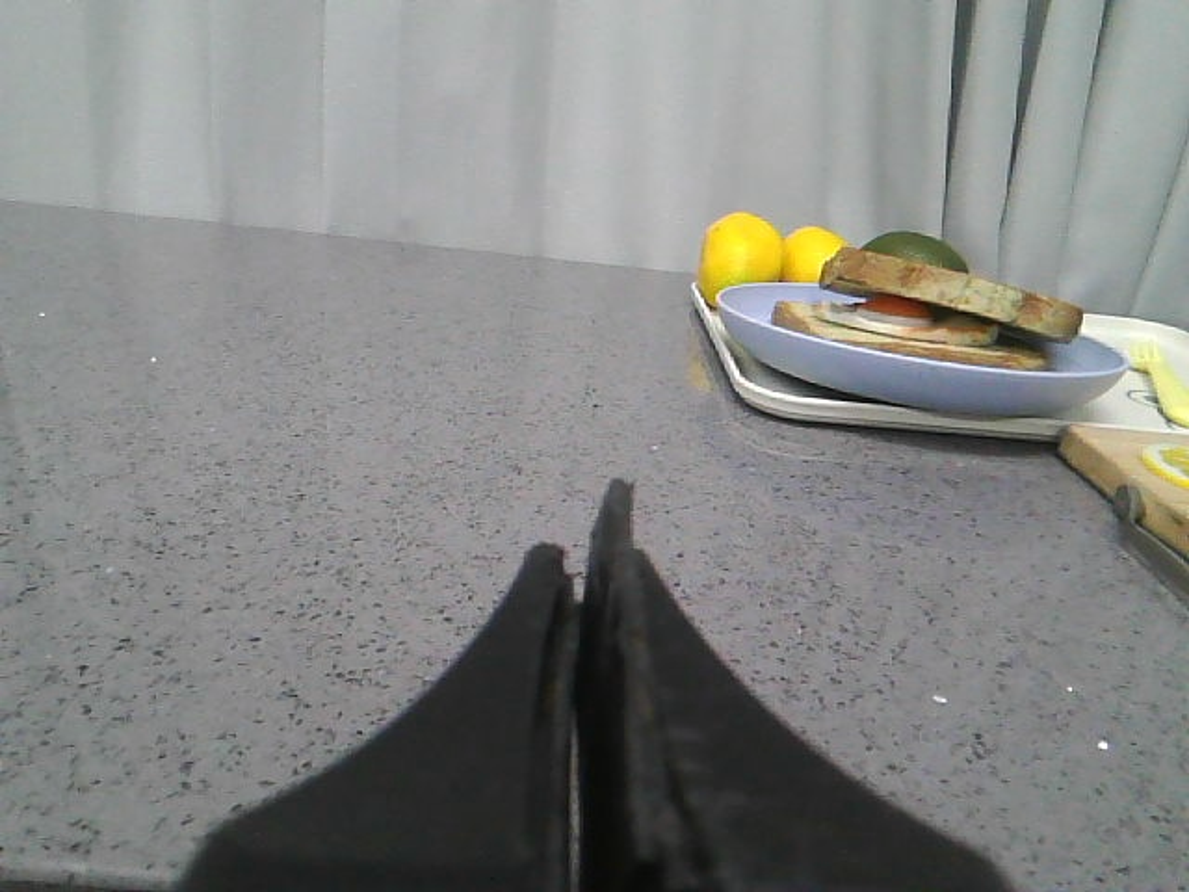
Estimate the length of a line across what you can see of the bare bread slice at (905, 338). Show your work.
Physical span ≈ 15.6 cm
Opposite edges: (774, 313), (1046, 366)
Span in the image = sqrt((1046 - 774)^2 + (366 - 313)^2) = 277 px
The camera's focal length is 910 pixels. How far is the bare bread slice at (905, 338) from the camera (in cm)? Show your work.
Distance = focal length * physical span / span in the image = 910 * 15.6 / 277 = 51.2 cm
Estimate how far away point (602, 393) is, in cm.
48.2
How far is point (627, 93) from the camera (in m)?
0.740
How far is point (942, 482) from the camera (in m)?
0.416
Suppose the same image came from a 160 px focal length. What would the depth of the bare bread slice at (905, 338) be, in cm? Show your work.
Distance = focal length * physical span / span in the image = 160 * 15.6 / 277 = 9.0 cm
